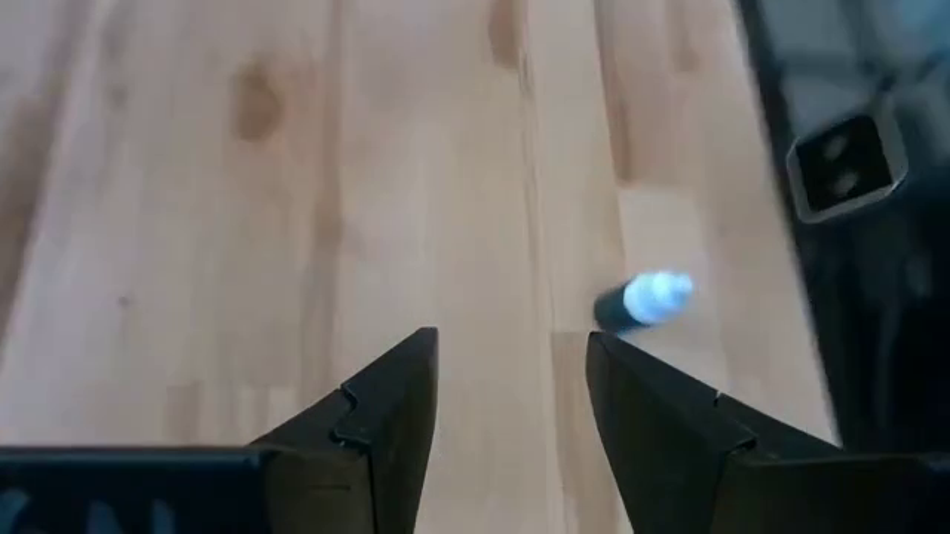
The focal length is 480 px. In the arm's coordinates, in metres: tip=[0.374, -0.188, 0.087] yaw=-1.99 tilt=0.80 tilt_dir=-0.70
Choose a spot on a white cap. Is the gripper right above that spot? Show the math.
White cap: at (658, 291)
Going straight down, the gripper lands at: (446, 404)
Gap right in the image: about 0.065 m
Gap up in the image: about 0.036 m
Image right, in the arm's axes = (cos(yaw), sin(yaw)) = (cos(-1.99), sin(-1.99)) = (-0.407, -0.913)
Image up, in the arm's axes = (-sin(yaw), cos(yaw)) = (0.913, -0.407)
Move = gap right * image right + gap up * image up = 0.065 * (-0.407, -0.913) + 0.036 * (0.913, -0.407) = (0.006, -0.074) m
New position = tip + move = (0.374, -0.188) + (0.006, -0.074) = (0.380, -0.262) m
Distance to move = sqrt(0.006^2 + (-0.074)^2) = 0.074 m
Lined up (within 0.02 m)? 0.074 >= 0.02, so no
